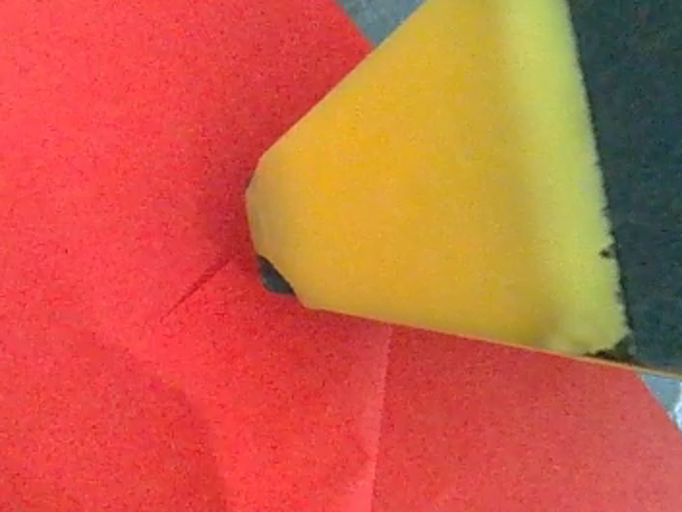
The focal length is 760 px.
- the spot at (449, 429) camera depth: 13 centimeters
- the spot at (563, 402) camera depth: 15 centimeters
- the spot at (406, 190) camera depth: 7 centimeters
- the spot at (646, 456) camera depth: 16 centimeters
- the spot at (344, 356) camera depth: 11 centimeters
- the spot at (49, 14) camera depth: 9 centimeters
